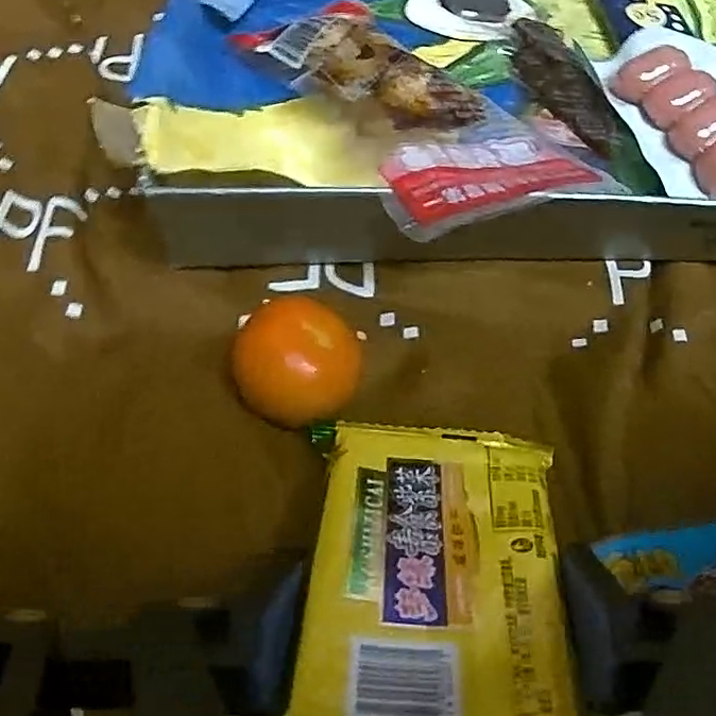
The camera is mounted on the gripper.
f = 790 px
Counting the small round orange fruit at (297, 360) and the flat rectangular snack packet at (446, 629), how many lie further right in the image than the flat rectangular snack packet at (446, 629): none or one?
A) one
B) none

B

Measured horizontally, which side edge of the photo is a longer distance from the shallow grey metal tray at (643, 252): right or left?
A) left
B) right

A

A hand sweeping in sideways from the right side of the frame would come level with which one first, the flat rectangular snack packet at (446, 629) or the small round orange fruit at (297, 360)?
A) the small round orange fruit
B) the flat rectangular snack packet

B

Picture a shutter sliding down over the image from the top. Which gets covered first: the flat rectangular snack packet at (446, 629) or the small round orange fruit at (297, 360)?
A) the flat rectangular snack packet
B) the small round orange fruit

B

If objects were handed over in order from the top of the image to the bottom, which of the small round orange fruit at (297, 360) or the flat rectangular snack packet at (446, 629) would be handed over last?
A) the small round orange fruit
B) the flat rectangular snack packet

B

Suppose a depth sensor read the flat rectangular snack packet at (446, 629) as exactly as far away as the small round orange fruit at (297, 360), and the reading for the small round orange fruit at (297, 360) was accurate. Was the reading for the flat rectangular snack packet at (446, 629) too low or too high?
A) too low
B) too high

B

